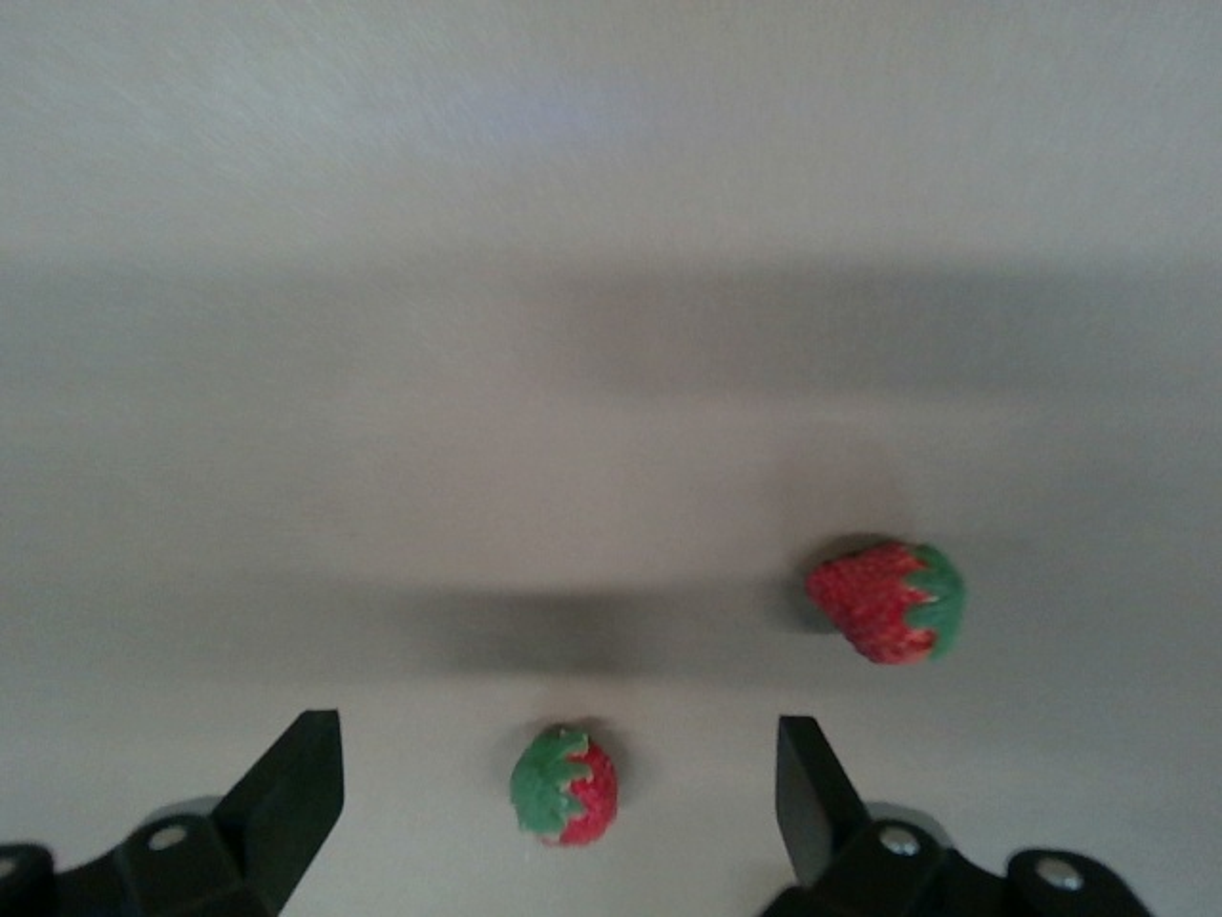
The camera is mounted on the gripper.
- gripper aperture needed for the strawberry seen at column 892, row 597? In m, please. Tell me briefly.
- Best guess: 0.031 metres.
